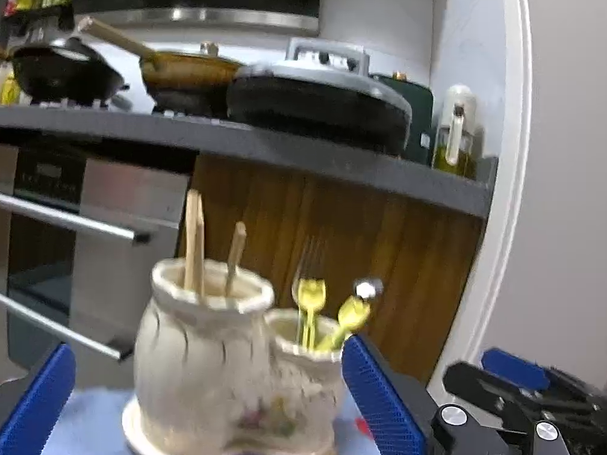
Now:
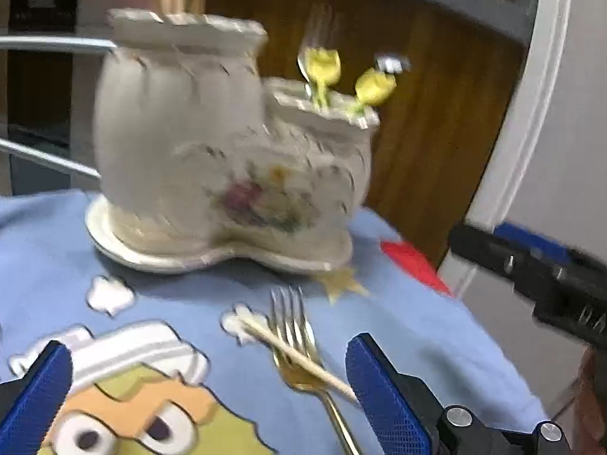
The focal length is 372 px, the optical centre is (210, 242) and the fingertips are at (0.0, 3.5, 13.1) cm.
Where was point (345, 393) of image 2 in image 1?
out of view
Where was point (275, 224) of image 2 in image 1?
[275, 432]
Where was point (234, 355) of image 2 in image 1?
out of view
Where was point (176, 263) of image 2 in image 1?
out of view
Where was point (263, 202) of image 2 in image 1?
[267, 420]
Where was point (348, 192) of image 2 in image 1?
[331, 407]
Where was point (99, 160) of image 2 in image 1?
[140, 391]
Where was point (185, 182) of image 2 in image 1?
[212, 414]
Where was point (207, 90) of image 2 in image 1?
[232, 354]
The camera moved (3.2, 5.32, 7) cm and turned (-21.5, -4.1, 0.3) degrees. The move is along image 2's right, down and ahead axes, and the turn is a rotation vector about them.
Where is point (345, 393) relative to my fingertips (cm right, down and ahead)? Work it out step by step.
In image 1: out of view, so can't triangulate
Depth ≈ 17.3 cm
Right of the camera ≈ 7.0 cm
Down from the camera ≈ 7.9 cm
Offset = (right, down, depth) - fingertips = (7.0, 7.9, 17.3) - (0.0, 3.5, 13.1) = (7.0, 4.4, 4.2) cm
Between the fingers? no
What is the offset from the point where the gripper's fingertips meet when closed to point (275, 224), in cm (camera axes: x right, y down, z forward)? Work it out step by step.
In image 1: (275, 432)
Lens distortion: too large to triangulate
Depth ≈ 21.8 cm
Right of the camera = (x - centre x) × depth / focal length = (275 - 210) × 21.8 / 372 = 3.8 cm
Down from the camera = (y - centre y) × depth / focal length = (224 - 242) × 21.8 / 372 = -1.1 cm
Offset = (right, down, depth) - fingertips = (3.8, -1.1, 21.8) - (0.0, 3.5, 13.1) = (3.8, -4.6, 8.7) cm
Between the fingers? no
